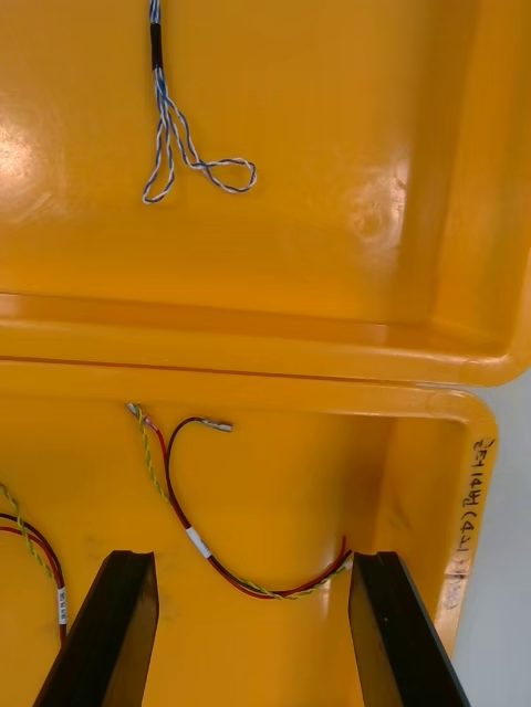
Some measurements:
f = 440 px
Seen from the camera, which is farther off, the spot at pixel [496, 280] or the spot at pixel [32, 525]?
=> The spot at pixel [32, 525]
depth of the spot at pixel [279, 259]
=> ~23.7 cm
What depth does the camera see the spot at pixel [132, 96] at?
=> ~21.3 cm
